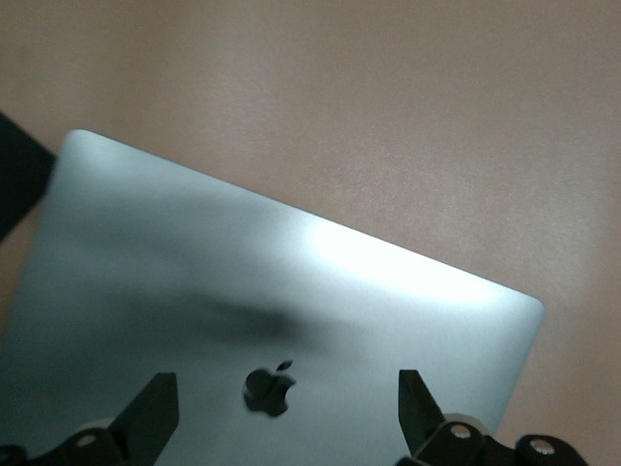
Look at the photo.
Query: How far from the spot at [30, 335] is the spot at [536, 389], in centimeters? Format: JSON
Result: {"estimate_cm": 31.9}
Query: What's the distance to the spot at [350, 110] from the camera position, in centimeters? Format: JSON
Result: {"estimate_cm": 22.4}
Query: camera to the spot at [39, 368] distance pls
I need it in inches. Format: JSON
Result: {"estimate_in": 8.5}
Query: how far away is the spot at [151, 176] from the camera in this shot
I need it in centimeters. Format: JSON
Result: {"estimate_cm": 21.1}
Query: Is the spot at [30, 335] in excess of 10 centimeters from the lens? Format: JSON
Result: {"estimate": true}
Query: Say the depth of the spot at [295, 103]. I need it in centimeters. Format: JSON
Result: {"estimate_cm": 22.1}
